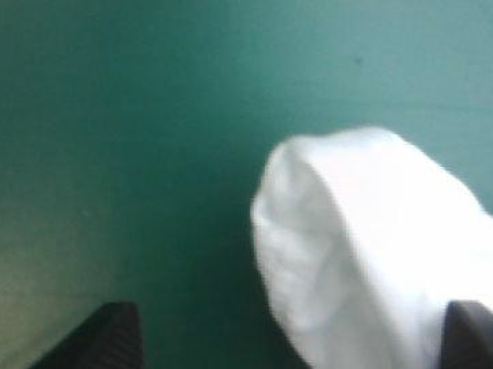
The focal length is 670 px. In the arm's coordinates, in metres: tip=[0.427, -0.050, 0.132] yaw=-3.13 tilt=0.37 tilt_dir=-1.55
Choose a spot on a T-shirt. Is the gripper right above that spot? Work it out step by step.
T-shirt: at (363, 248)
Spot straight below the gripper: (297, 324)
Offset right in the picture ≈ 0.013 m
Offset up in the picture ≈ 0.017 m
Picture right, in the arm's axes = (cos(yaw), sin(yaw)) = (cos(-3.13), sin(-3.13)) = (-1.000, -0.012)
Picture up, in the arm's axes = (-sin(yaw), cos(yaw)) = (0.012, -1.000)
Move = offset right * picture right + offset up * picture up = 0.013 * (-1.000, -0.012) + 0.017 * (0.012, -1.000) = (-0.013, -0.017) m
New position = tip + move = (0.427, -0.050) + (-0.013, -0.017) = (0.414, -0.067) m
Length of the move = sqrt((-0.013)^2 + (-0.017)^2) = 0.021 m
Lined up (within 0.02 m)? 0.021 >= 0.02, so no
